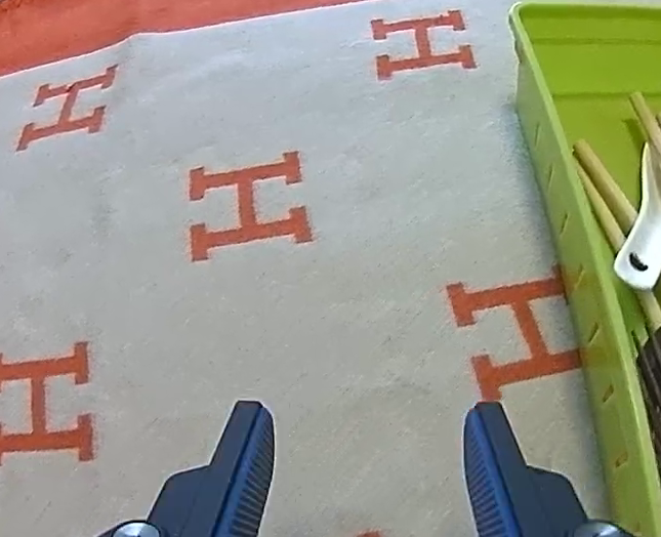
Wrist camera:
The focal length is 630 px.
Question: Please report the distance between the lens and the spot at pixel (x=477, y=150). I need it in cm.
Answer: Roughly 24.7 centimeters from the viewpoint.

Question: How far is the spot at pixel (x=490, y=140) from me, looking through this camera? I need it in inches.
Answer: 9.8 inches or so.

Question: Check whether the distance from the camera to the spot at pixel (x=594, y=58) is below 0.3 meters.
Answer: yes

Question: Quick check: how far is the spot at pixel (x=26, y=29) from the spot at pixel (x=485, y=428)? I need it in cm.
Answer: Roughly 34.9 centimeters.

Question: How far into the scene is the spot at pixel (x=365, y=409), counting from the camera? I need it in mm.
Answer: Roughly 197 millimeters.

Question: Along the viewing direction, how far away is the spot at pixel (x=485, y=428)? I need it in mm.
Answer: I'd estimate 110 millimeters.

